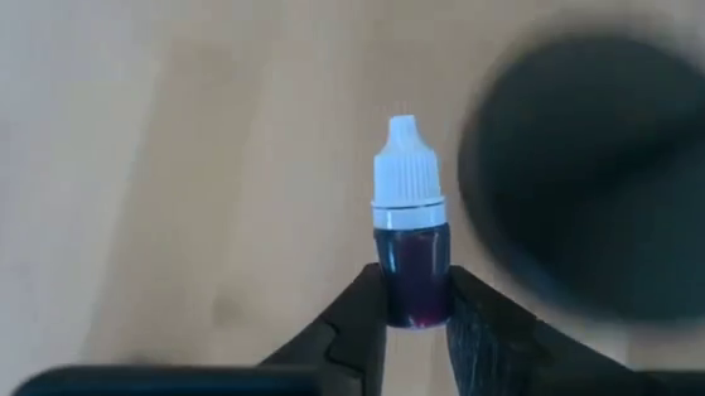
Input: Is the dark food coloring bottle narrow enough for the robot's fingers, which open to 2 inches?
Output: yes
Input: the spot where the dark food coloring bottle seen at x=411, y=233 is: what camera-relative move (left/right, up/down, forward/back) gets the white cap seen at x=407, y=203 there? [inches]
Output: right 0.0 inches, down 0.3 inches and forward 0.0 inches
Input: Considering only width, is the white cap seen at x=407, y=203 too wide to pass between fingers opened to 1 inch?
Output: no
